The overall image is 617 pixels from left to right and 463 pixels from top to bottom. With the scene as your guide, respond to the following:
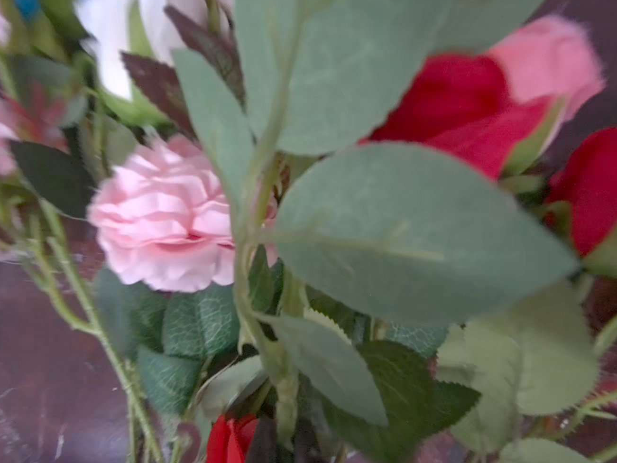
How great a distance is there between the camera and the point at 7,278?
177 mm

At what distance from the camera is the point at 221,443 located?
13.4 cm

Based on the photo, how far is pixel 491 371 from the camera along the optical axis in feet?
0.485

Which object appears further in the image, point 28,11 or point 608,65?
point 608,65

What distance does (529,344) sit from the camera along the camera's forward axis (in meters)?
0.133

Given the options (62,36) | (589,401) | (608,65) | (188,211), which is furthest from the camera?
(608,65)

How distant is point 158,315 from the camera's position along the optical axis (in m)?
0.126

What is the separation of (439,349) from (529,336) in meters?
0.042

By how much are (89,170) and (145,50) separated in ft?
0.207

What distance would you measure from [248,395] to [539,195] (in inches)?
7.21

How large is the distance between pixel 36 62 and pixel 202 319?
0.124 m

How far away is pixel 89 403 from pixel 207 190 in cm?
16.0

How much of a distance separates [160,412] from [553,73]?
0.720ft

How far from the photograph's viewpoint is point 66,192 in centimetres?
13.4

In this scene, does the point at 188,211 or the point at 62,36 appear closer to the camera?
the point at 188,211

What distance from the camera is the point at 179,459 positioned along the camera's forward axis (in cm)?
14.1

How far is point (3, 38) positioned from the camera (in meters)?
0.116

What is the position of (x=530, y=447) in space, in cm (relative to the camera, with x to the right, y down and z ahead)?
(10.2, 9.4, 15.3)

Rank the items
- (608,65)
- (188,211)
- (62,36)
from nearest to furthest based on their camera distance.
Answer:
(188,211)
(62,36)
(608,65)

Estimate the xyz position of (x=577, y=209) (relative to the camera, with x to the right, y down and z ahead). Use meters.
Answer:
(0.123, -0.009, 0.161)

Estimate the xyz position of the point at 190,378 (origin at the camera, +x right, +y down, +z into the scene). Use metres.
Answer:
(-0.051, 0.058, 0.129)

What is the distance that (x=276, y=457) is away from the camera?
0.258 ft

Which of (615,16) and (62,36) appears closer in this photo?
(62,36)
